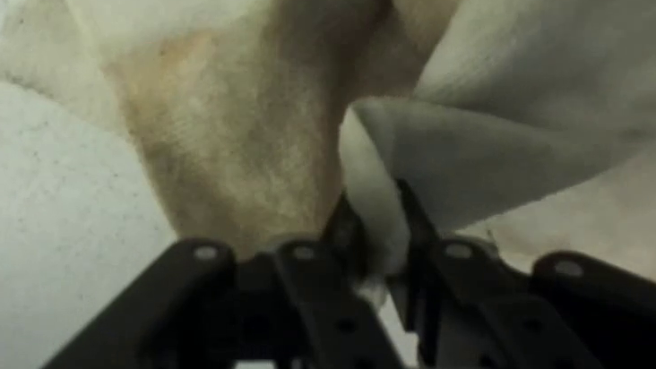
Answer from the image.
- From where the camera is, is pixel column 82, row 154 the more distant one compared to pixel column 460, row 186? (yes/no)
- yes
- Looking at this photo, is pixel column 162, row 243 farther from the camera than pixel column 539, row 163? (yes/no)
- yes
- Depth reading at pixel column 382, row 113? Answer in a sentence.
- In this image, the depth of pixel column 382, row 113 is roughly 16.3 centimeters.
